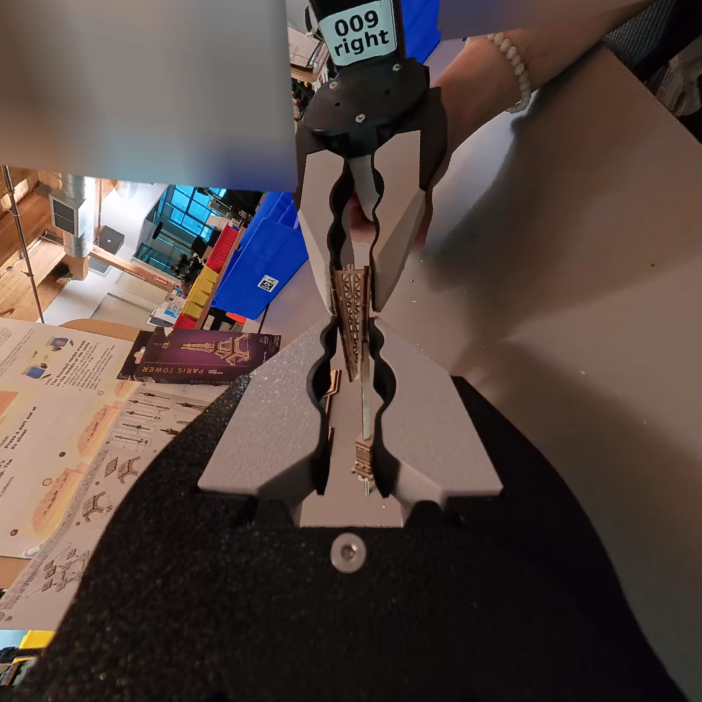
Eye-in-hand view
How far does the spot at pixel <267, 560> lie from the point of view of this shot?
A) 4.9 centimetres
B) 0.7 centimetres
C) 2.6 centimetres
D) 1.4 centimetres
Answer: A
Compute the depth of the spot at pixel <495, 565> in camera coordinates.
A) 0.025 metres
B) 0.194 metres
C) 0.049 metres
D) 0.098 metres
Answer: C
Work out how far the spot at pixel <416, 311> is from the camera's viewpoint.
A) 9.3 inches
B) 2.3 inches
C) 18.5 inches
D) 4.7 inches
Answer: A
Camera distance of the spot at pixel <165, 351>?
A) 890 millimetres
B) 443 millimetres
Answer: B
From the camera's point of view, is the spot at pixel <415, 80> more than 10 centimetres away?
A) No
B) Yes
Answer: B
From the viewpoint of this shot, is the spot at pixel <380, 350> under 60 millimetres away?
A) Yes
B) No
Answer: B
